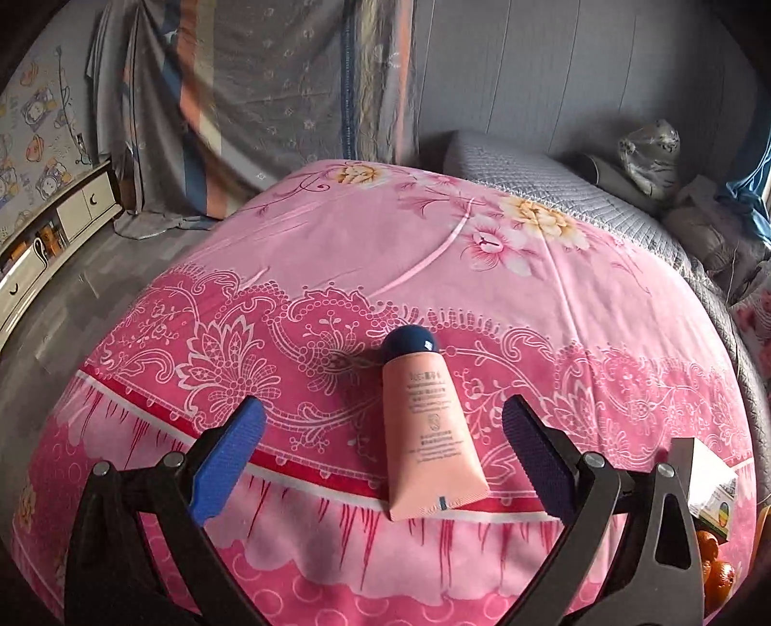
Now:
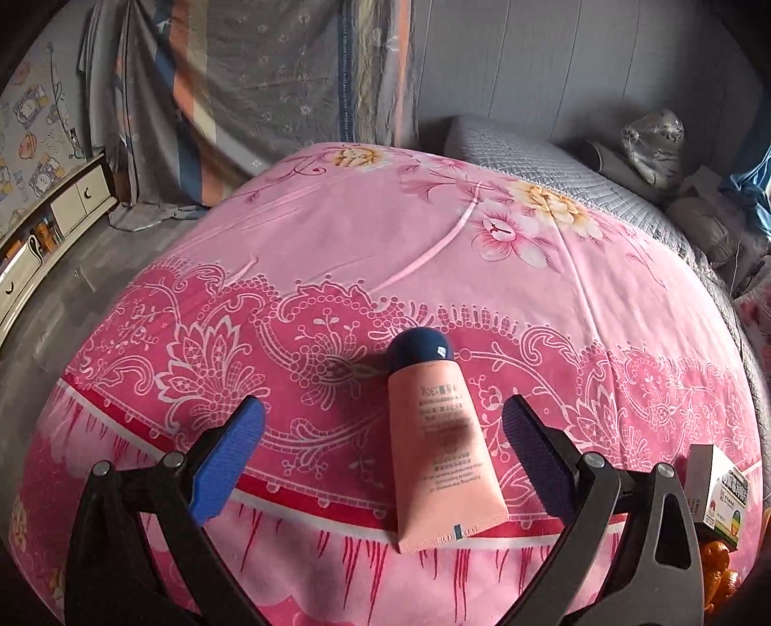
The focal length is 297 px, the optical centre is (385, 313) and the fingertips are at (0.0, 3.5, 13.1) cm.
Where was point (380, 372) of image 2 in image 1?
[376, 364]
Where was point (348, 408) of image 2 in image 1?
[347, 394]
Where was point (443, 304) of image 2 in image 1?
[432, 307]
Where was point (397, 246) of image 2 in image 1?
[393, 257]
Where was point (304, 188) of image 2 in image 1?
[309, 203]
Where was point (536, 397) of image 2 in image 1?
[515, 390]
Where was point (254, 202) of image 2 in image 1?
[263, 215]
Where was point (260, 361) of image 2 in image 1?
[272, 354]
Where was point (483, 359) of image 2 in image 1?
[467, 355]
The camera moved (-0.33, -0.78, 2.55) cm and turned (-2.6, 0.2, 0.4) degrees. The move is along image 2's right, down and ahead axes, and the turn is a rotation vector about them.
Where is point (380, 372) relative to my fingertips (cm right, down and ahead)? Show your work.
Same point in image 1: (376, 364)
Lens distortion: small
Corrected for the turn = (376, 364) rotated by (2.6, -0.2, -0.4) degrees = (375, 350)
Shift in y = 350 - 372 = -22 px
Pixels from centre = 350 - 313 = 37 px
Depth = (focal length * move down - pixels from centre * move ahead) / shift = (297 * (-0.78) - 37 * 2.55) / (-22) = (-231.66 - 94.35) / (-22) = -326.01 / (-22) = 14.8 cm
Right of the camera = (x - centre x) * depth / focal length = (380 - 385) * 14.8 / 297 = -0.2 cm
Down from the camera = (y - centre y) * depth / focal length = (372 - 313) * 14.8 / 297 = 2.9 cm
Offset = (right, down, depth) - fingertips = (-0.2, 2.9, 14.8) - (0.0, 3.5, 13.1) = (-0.2, -0.6, 1.7) cm
Is that point where the fingertips would close? no
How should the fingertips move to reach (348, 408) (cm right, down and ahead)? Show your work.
Same point in image 1: (347, 394)
Lens distortion: small
Corrected for the turn = (347, 394) rotated by (2.6, -0.2, -0.4) degrees = (347, 380)
Shift in y = 380 - 408 = -28 px
Pixels from centre = 380 - 313 = 67 px
Depth = (focal length * move down - pixels from centre * move ahead) / shift = (297 * (-0.78) - 67 * 2.55) / (-28) = (-231.66 - 170.85) / (-28) = -402.51 / (-28) = 14.4 cm
Right of the camera ≈ -1.9 cm
Down from the camera ≈ 4.8 cm
Offset = (right, down, depth) - fingertips = (-1.9, 4.8, 14.4) - (0.0, 3.5, 13.1) = (-1.9, 1.3, 1.3) cm
Is that point where the fingertips would close? maybe
